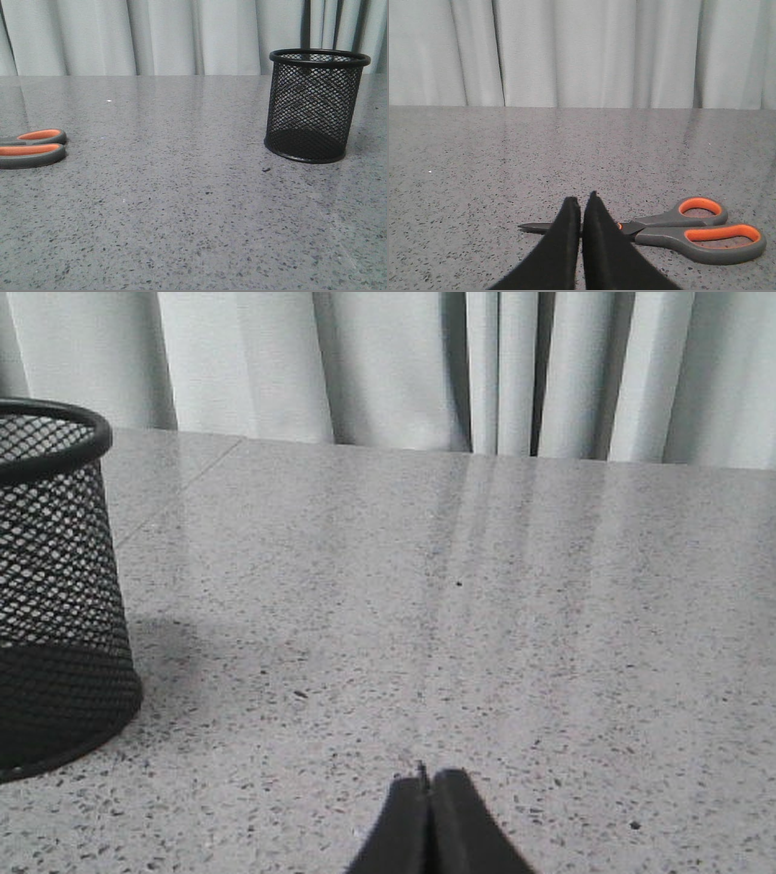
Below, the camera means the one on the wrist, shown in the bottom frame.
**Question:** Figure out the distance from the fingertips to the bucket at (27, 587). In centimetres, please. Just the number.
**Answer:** 14.8

